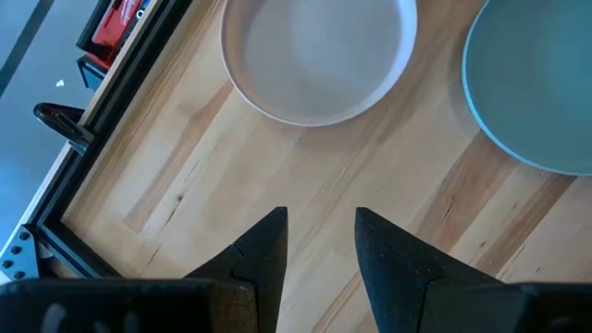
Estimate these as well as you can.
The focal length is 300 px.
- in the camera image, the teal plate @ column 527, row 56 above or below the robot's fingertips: above
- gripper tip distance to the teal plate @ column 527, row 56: 28 centimetres
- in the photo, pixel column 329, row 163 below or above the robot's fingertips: above
